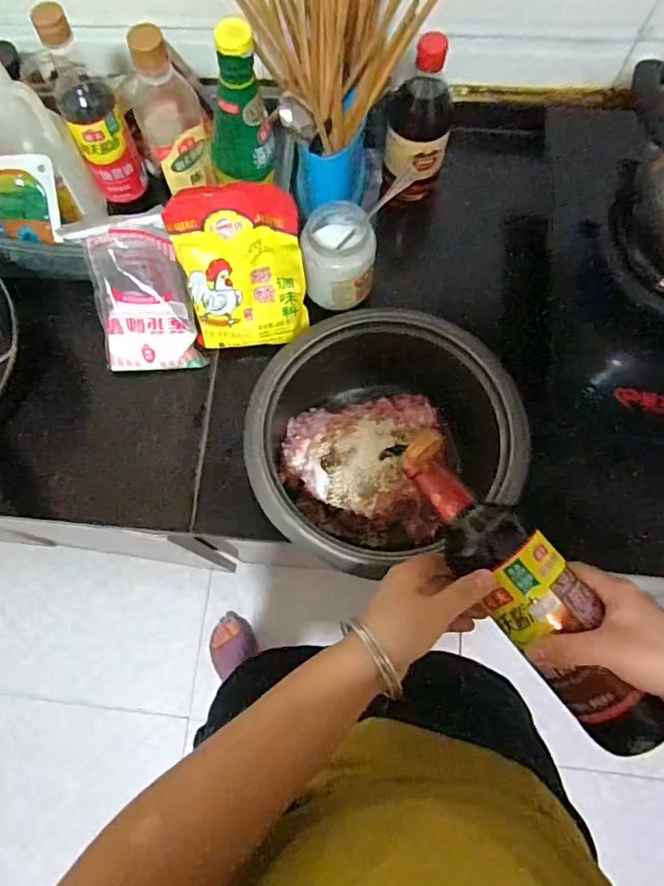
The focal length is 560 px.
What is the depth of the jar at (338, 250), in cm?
62.7
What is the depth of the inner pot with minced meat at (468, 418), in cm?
57.3
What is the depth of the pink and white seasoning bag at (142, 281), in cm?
63.1
